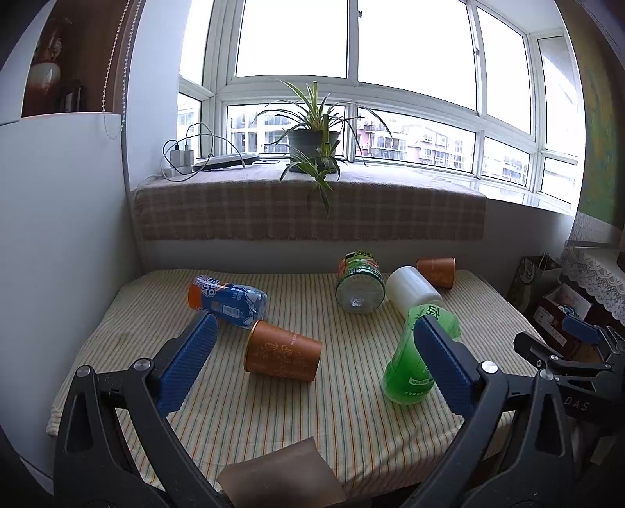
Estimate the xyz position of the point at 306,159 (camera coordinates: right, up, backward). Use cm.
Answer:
(-1.4, 17.3, -44.8)

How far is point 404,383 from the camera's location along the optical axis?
219mm

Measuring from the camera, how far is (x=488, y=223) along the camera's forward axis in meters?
0.56

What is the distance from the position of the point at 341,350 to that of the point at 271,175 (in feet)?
1.32

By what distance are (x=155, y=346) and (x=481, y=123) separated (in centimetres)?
186.8

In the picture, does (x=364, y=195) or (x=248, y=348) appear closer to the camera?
(x=248, y=348)

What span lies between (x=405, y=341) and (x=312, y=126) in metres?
0.55

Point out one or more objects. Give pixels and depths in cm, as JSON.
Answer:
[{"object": "blue bottle", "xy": [226, 299], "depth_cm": 33.5}]

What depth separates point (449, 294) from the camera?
0.45 meters

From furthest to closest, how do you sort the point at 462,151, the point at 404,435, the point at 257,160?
1. the point at 462,151
2. the point at 257,160
3. the point at 404,435

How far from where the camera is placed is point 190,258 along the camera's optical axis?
0.53 m

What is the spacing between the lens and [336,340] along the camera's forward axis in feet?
1.12

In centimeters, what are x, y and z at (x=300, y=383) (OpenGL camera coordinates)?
(-1.6, -17.0, -26.7)

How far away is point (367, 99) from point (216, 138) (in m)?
0.81

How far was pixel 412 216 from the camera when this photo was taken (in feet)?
1.76

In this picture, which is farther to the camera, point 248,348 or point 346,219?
point 346,219

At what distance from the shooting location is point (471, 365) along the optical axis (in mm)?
65

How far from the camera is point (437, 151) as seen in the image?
1.26 meters
